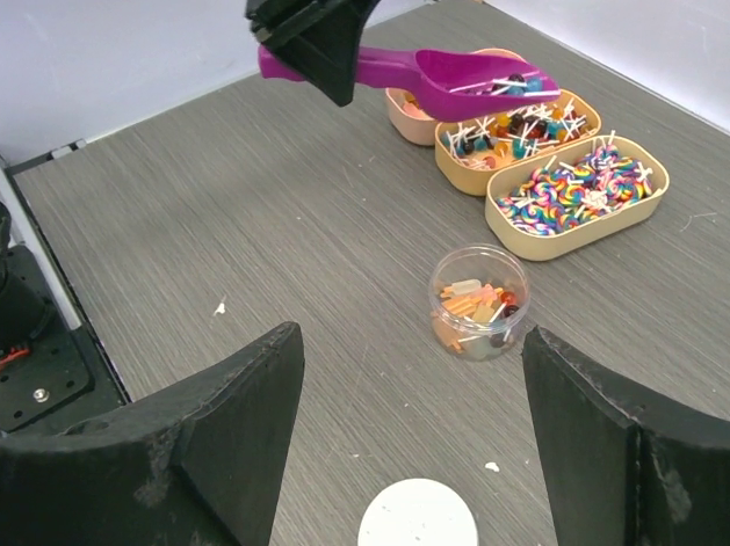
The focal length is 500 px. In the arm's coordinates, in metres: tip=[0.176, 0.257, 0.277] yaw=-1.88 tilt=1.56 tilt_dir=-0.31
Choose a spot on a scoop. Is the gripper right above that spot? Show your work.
Scoop: at (467, 86)
Going straight down, the gripper lands at: (417, 533)
Gap right in the image ≈ 0.039 m
Gap up in the image ≈ 0.274 m
Image right, in the arm's axes = (cos(yaw), sin(yaw)) = (cos(-1.88), sin(-1.88)) = (-0.304, -0.953)
Image up, in the arm's axes = (-sin(yaw), cos(yaw)) = (0.953, -0.304)
Move = gap right × image right + gap up × image up = 0.039 × (-0.304, -0.953) + 0.274 × (0.953, -0.304) = (0.249, -0.120) m
New position = tip + move = (0.176, 0.257) + (0.249, -0.120) = (0.425, 0.137) m
Distance to move = √(0.249² + (-0.120)²) = 0.276 m
Lined up (within 0.02 m)? 0.276 ≥ 0.02, so no
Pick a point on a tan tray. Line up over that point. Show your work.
Tan tray: at (539, 248)
Going straight down, the gripper lands at: (417, 533)
Gap right in the image ≈ 0.115 m
Gap up in the image ≈ 0.240 m
Image right, in the arm's axes = (cos(yaw), sin(yaw)) = (cos(-1.88), sin(-1.88)) = (-0.304, -0.953)
Image up, in the arm's axes = (-sin(yaw), cos(yaw)) = (0.953, -0.304)
Move = gap right × image right + gap up × image up = 0.115 × (-0.304, -0.953) + 0.240 × (0.953, -0.304) = (0.194, -0.183) m
New position = tip + move = (0.176, 0.257) + (0.194, -0.183) = (0.370, 0.074) m
Distance to move = √(0.194² + (-0.183)²) = 0.267 m
Lined up before moving (within 0.02 m)? 0.267 ≥ 0.02, so no
